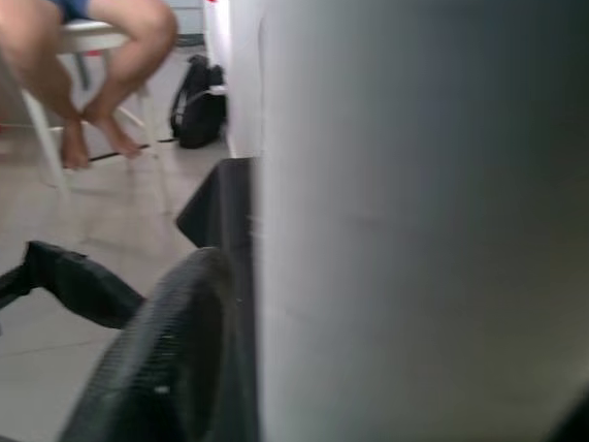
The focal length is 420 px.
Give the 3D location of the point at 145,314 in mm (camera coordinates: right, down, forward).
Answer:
(-28, 18, 78)

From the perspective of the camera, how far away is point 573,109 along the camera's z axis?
2.40 inches

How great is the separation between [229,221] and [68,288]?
172 mm

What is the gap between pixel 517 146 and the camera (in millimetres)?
63

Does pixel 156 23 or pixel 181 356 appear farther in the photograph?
pixel 156 23

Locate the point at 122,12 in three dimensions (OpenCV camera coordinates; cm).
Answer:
(-46.1, -55.5, 109.5)

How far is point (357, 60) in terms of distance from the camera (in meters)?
0.068

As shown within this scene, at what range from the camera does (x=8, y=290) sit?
0.213 m

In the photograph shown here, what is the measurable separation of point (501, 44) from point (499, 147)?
0.015 m

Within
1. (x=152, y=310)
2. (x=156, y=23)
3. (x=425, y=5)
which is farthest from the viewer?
(x=156, y=23)

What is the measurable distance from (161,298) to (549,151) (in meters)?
0.070

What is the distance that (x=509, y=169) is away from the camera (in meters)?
0.064

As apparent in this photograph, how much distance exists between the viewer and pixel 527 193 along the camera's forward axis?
0.213 ft

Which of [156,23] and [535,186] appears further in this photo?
[156,23]

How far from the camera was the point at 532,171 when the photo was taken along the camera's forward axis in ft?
0.210

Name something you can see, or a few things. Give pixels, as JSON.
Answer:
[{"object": "black bag", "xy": [199, 103]}, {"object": "leg", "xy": [420, 216]}, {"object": "person", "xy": [79, 29]}]

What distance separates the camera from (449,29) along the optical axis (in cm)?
6.1
